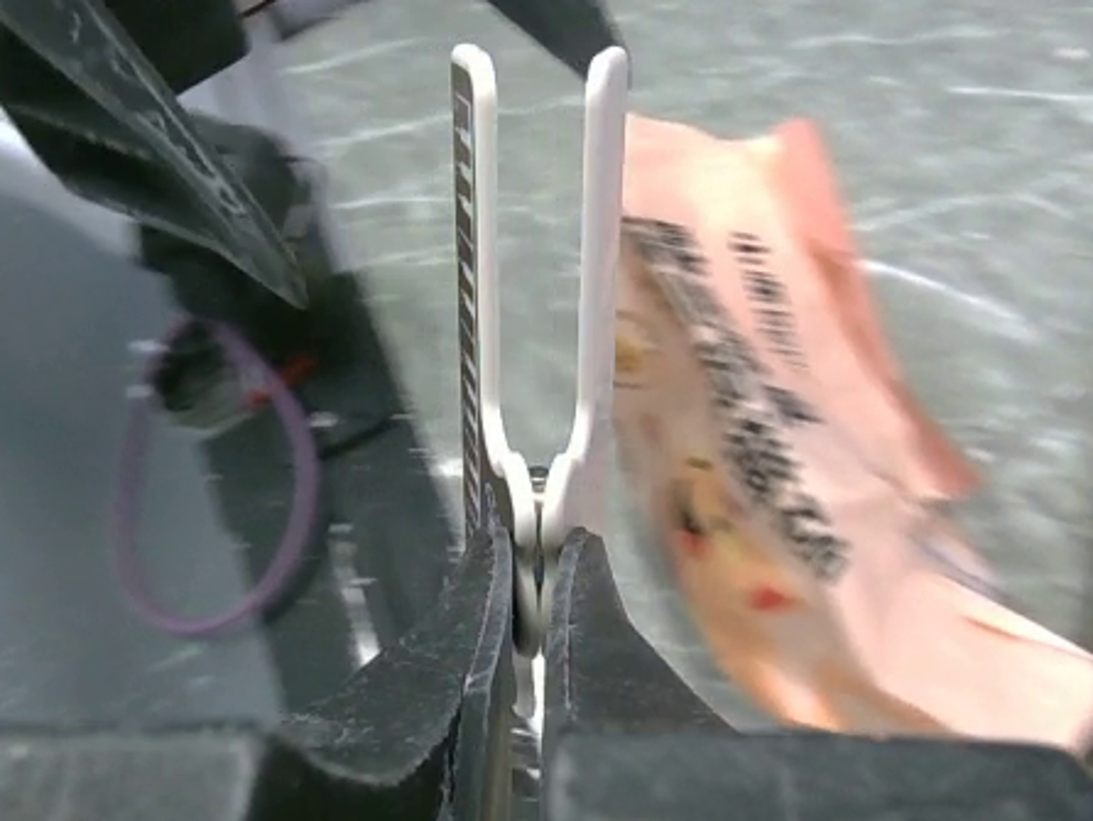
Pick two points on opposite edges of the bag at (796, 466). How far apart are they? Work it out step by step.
Actual size ≈ 11.5 cm
Opposite edges: (664, 540), (913, 403)
Size in the image = √((913 − 664)² + (540 − 403)²) = 284 px
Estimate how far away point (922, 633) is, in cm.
29.7
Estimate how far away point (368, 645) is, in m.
0.502
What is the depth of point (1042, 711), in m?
0.276
